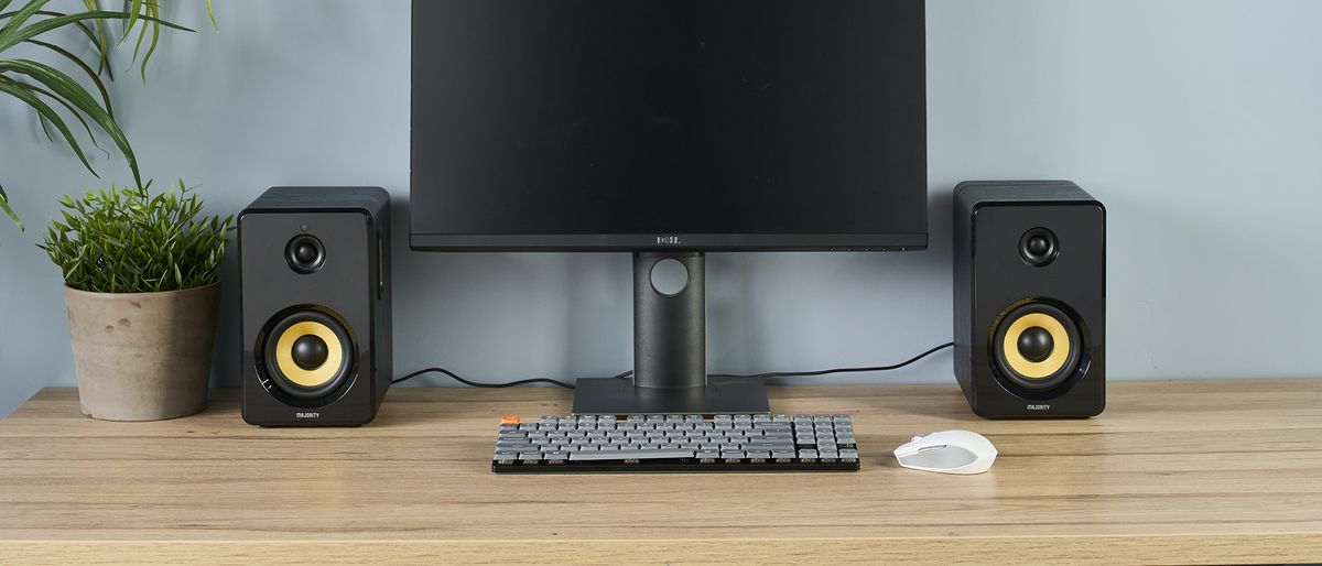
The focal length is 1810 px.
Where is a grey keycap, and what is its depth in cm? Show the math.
Position in the image: (630, 455)
Opposite edges: (570, 456), (692, 453)
Size in pixels = √((692 − 570)² + (456 − 453)²) = 122 px
Physical size ≈ 12.1 cm
Distance from the camera = focal length × physical size / size in pixels = 1810 × 12.1 / 122 = 179.5 cm
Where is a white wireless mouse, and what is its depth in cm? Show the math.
Position in the image: (947, 453)
Opposite edges: (895, 453), (994, 453)
Size in pixels = 994 − 895 = 99 px
Physical size ≈ 9.9 cm
Distance from the camera = focal length × physical size / size in pixels = 1810 × 9.9 / 99 = 181.0 cm
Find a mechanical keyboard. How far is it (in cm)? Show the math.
Position in the image: (674, 443)
Opposite edges: (497, 446), (857, 443)
Size in pixels = √((857 − 497)² + (446 − 443)²) = 360 px
Physical size ≈ 36.1 cm
Distance from the camera = focal length × physical size / size in pixels = 1810 × 36.1 / 360 = 181.5 cm
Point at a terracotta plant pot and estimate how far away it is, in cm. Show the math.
Position in the image: (143, 352)
Opposite edges: (74, 361), (212, 340)
Size in pixels = √((212 − 74)² + (361 − 340)²) = 140 px
Physical size ≈ 15.0 cm
Distance from the camera = focal length × physical size / size in pixels = 1810 × 15.0 / 140 = 193.9 cm
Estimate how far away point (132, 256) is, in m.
1.942
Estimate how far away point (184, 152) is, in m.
2.110
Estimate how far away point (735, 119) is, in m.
1.972
